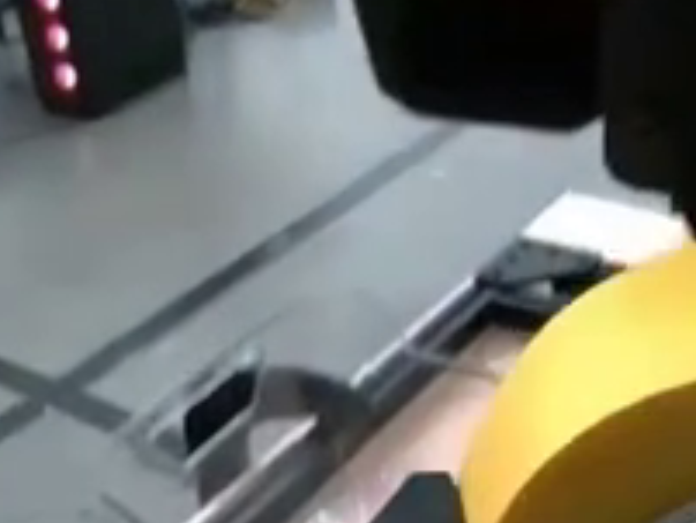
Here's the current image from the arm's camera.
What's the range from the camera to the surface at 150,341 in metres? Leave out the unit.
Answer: 2.51
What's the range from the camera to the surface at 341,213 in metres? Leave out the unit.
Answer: 3.04
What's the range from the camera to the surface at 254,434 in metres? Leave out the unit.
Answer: 0.60
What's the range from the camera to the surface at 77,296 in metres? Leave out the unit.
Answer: 2.73
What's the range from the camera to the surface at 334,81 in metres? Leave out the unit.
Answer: 4.02
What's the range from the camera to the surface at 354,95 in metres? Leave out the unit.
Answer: 3.88
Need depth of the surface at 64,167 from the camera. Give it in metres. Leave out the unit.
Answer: 3.48
